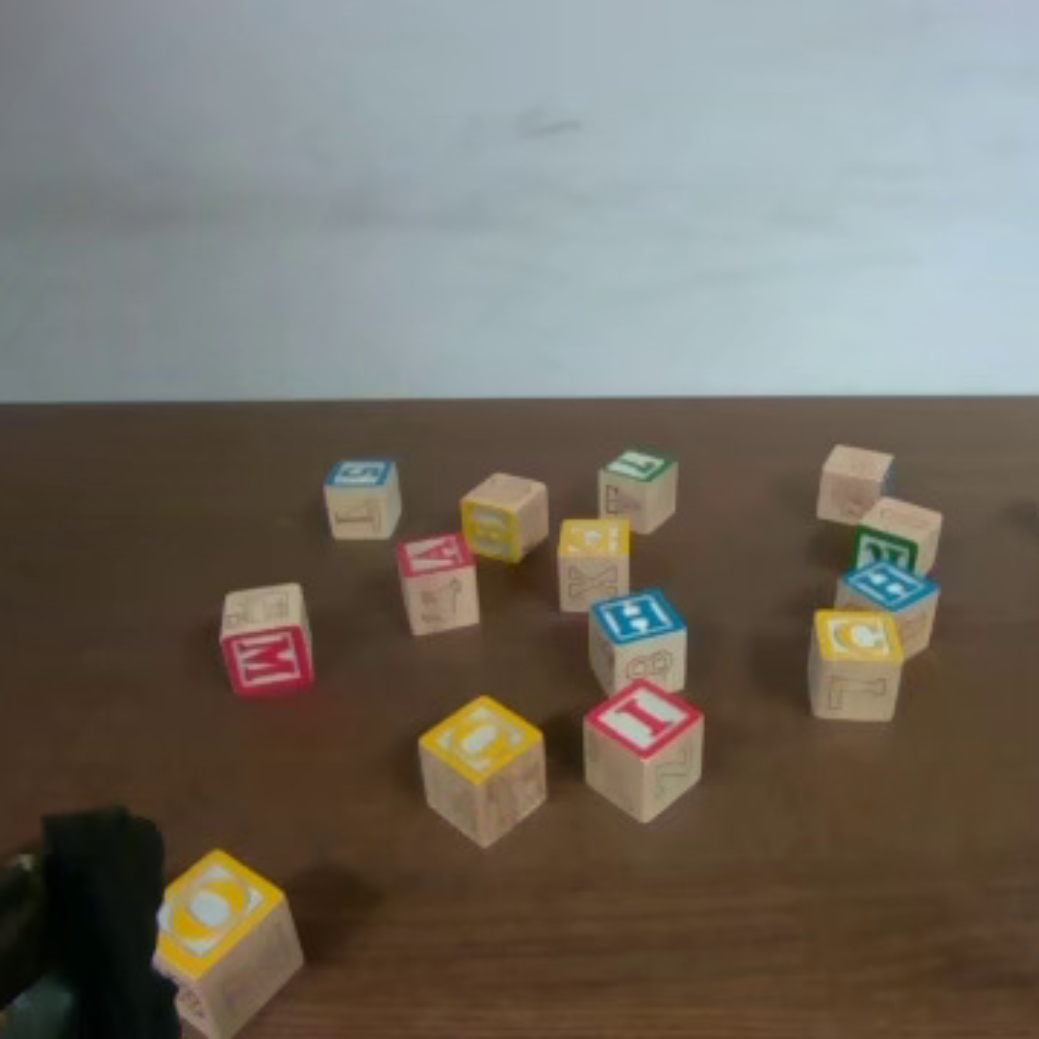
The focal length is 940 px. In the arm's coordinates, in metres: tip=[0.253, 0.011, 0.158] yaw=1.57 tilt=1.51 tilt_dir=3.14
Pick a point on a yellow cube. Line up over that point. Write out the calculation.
Yellow cube: pixel (223, 933)
Where the gripper would land: below the image
Offset right in the image ≈ -0.104 m
Offset up in the image ≈ 0.094 m
Image right, in the arm's axes = (cos(yaw), sin(yaw)) = (cos(1.57), sin(1.57)) = (0.001, 1.000)
Image up, in the arm's axes = (-sin(yaw), cos(yaw)) = (-1.000, 0.001)
Move = offset right * image right + offset up * image up = -0.104 * (0.001, 1.000) + 0.094 * (-1.000, 0.001) = (-0.094, -0.104) m
New position = tip + move = (0.253, 0.011) + (-0.094, -0.104) = (0.159, -0.093) m
Length of the move = sqrt((-0.094)^2 + (-0.104)^2) = 0.140 m
Already lined up (within 0.02 m)? 0.140 >= 0.02, so no
